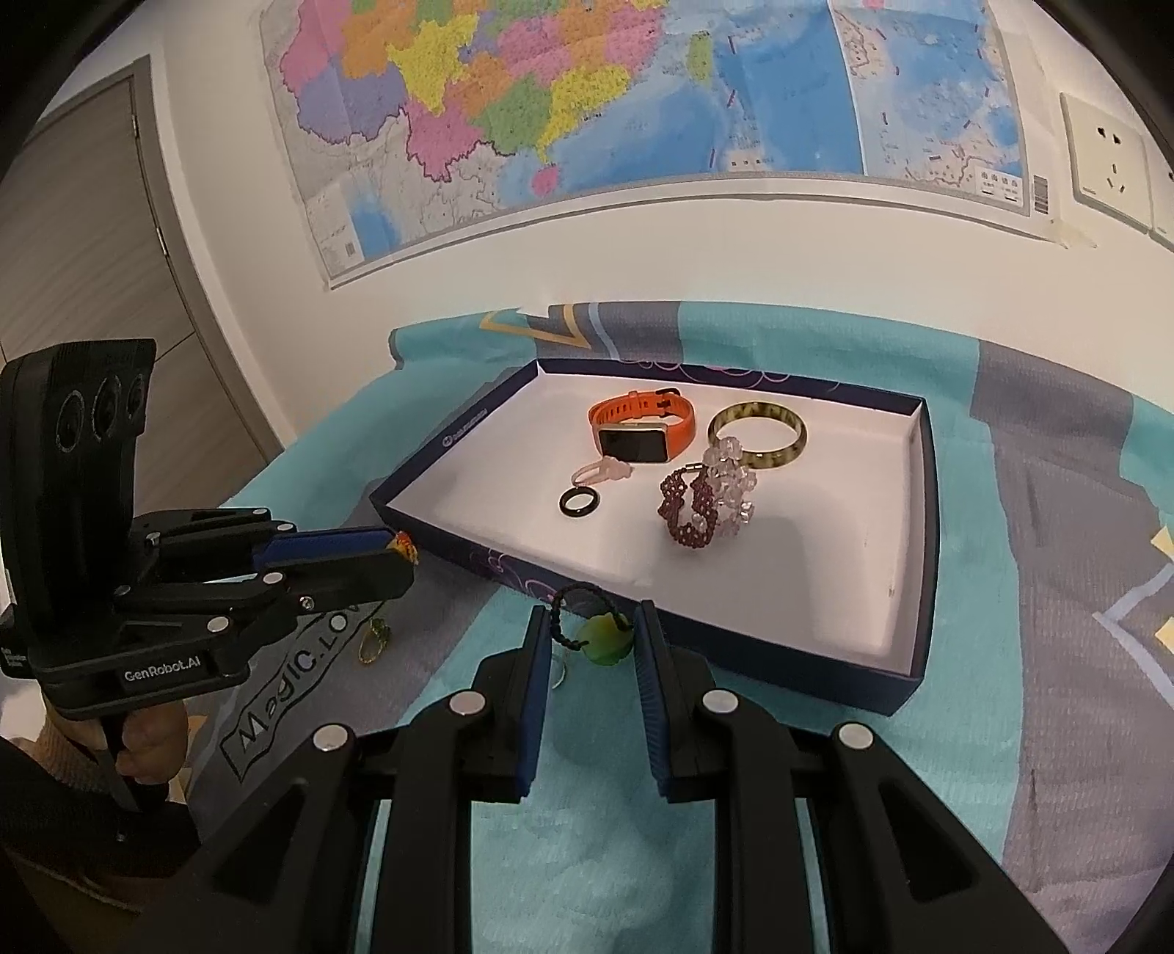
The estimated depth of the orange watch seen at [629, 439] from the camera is 26.1 centimeters.
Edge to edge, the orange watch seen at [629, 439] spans 6.1 centimeters.
